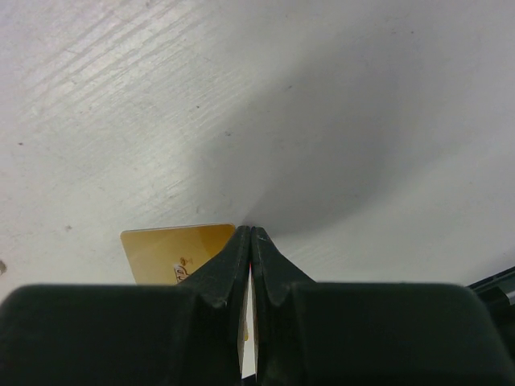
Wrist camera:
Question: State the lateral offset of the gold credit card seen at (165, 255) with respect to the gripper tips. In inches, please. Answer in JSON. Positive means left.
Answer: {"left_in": 1.6}

